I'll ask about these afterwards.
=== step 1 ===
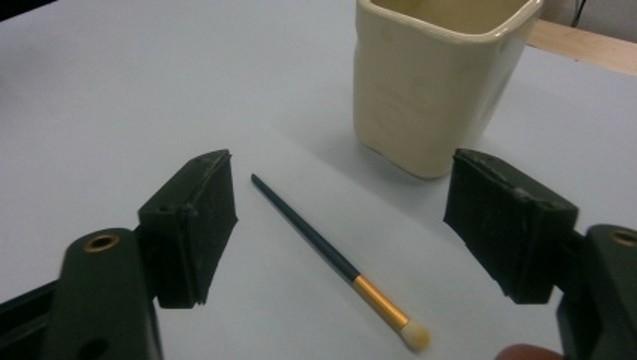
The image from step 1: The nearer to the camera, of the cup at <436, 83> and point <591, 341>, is point <591, 341>.
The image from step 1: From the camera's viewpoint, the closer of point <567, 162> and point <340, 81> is point <567, 162>.
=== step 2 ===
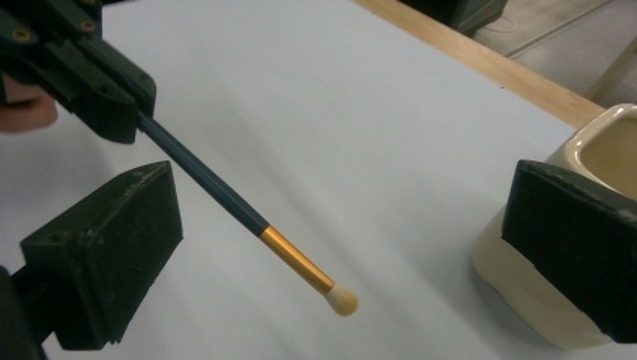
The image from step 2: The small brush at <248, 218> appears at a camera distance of 0.129 m.
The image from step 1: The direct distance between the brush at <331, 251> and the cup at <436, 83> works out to 0.112 m.
